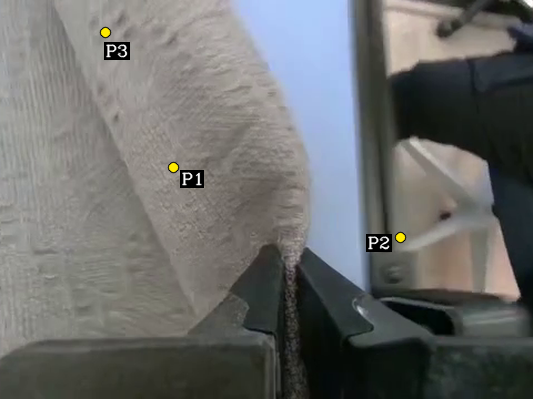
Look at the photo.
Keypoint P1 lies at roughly 0.128 m from the camera.
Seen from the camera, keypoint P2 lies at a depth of 0.167 m.
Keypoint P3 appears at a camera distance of 0.129 m.
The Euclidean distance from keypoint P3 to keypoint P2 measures 0.149 m.
